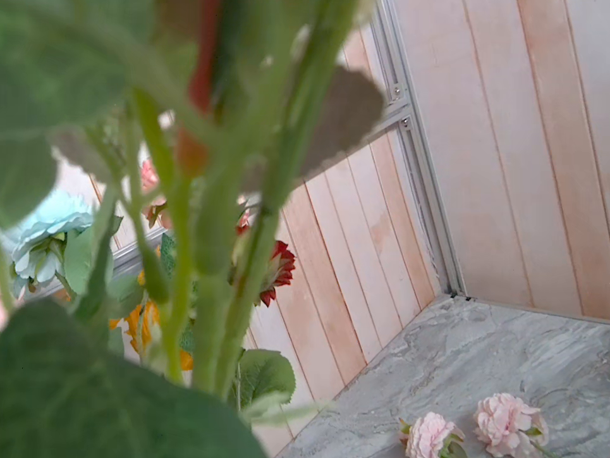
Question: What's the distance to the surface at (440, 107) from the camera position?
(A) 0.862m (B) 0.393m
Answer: A

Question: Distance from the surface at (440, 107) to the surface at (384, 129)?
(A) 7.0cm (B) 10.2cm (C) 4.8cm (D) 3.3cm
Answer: B

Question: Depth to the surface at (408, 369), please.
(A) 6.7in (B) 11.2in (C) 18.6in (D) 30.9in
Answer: D

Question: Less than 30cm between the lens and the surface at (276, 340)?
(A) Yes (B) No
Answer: B

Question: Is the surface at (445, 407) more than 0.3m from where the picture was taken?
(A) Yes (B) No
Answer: A

